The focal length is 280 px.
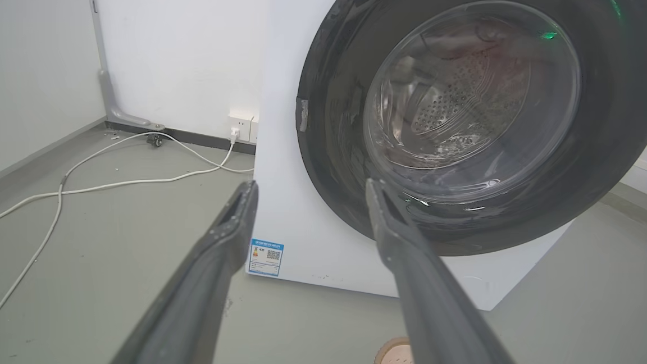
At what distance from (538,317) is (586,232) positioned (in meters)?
0.63

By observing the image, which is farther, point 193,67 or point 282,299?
point 193,67

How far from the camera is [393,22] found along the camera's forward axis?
0.34m

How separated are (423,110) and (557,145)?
0.687 feet

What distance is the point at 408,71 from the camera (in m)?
0.41

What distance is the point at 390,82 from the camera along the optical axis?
16.15 inches

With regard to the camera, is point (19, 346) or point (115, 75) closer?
point (19, 346)

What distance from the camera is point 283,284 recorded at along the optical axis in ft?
2.27

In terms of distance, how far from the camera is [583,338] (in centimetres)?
70.2

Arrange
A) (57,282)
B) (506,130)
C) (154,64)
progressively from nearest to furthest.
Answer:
(506,130) → (57,282) → (154,64)

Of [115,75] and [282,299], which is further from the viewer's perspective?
[115,75]

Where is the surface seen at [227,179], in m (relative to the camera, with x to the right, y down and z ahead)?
(-0.358, -0.010, 1.012)

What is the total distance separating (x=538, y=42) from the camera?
35.3 cm

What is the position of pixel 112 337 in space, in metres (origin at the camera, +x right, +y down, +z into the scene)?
(-0.412, 0.305, 0.522)

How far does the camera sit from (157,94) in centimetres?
104.3

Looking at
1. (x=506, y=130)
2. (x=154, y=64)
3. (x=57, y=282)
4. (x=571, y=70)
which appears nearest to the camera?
(x=571, y=70)

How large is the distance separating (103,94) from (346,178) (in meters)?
1.10

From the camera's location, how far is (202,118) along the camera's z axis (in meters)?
1.10

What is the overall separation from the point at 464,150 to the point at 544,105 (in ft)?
0.43

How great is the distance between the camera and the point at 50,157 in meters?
0.90

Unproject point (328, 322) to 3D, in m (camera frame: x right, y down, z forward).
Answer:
(0.010, 0.315, 0.631)

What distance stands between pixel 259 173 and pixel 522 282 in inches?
33.60

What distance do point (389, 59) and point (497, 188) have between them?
0.29 metres
